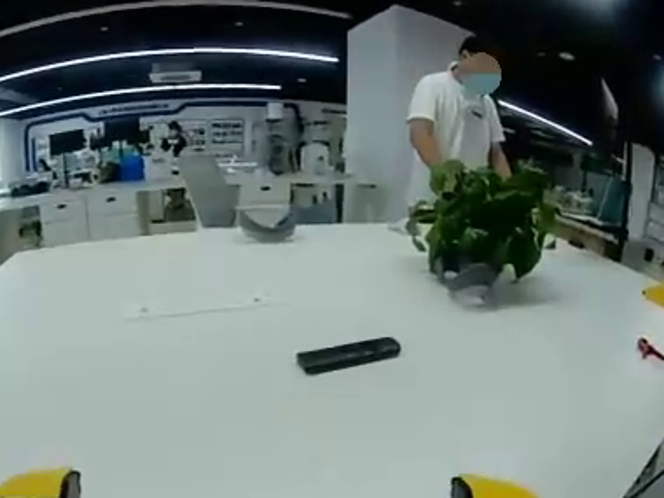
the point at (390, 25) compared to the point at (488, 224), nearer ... The point at (488, 224).
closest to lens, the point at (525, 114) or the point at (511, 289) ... The point at (511, 289).
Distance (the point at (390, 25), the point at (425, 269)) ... 2.72m.
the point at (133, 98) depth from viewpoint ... 4.64m.
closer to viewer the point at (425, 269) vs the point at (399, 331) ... The point at (399, 331).
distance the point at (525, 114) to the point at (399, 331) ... 5.52m.
